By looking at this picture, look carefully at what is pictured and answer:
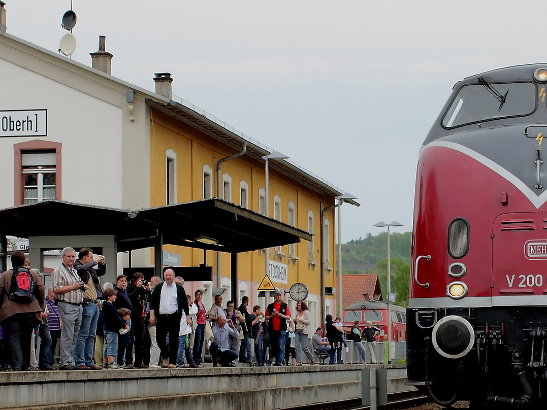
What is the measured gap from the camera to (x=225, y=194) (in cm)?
3847

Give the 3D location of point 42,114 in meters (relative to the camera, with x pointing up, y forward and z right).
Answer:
(2.58, 32.06, -6.62)

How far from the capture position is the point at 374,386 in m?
14.3

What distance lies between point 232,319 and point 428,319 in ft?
35.7

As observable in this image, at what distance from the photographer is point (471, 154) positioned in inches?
481

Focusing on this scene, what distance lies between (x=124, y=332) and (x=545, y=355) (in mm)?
7492

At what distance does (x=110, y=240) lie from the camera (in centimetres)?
1878

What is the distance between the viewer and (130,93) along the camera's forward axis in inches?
1233

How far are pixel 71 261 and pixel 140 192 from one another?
16.5 m

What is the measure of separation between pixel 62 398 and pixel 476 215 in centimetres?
545

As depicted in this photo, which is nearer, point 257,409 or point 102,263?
point 102,263

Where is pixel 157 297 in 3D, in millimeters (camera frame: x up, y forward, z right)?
(-1434, 17425, -1801)

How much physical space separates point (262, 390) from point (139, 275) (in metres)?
3.92

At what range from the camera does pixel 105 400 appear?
578 inches

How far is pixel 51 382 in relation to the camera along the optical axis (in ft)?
43.6

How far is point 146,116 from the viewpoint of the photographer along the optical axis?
103 ft

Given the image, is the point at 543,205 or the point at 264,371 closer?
the point at 543,205

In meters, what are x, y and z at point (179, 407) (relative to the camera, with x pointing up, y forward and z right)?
(-3.01, 16.66, -1.40)

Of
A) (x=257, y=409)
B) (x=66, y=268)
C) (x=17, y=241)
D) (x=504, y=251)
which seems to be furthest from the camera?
(x=17, y=241)

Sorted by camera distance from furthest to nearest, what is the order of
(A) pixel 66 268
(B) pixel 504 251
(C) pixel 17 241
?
(C) pixel 17 241, (A) pixel 66 268, (B) pixel 504 251

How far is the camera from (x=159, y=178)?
107ft

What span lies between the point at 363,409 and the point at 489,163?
9.18m
